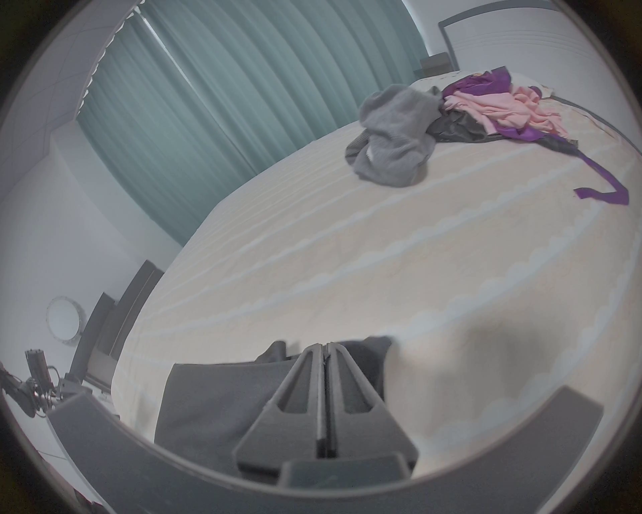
Operator: How far apart are the point at (176, 243) and the point at (274, 152) in real space, point to point? Reply in plain English.
Robot: The distance from the point at (176, 243) to the point at (274, 152) is 186.9 cm.
Operator: Depth of the point at (305, 173) from the viewer? Reply in plain English.
Robot: From where the picture was taken, the point at (305, 173) is about 49.5 cm away.
Operator: Compared with the point at (274, 152), is the point at (368, 225) farther from the camera? Write 1 for yes and 0 for no.
Robot: 0
Operator: Is the point at (233, 399) at less than 4.6 cm from the camera? Write 1 for yes and 0 for no.
Robot: 0
Operator: Depth of the point at (383, 237) from the viewer? Reply in plain English.
Robot: The point at (383, 237) appears at a camera distance of 17.9 cm.
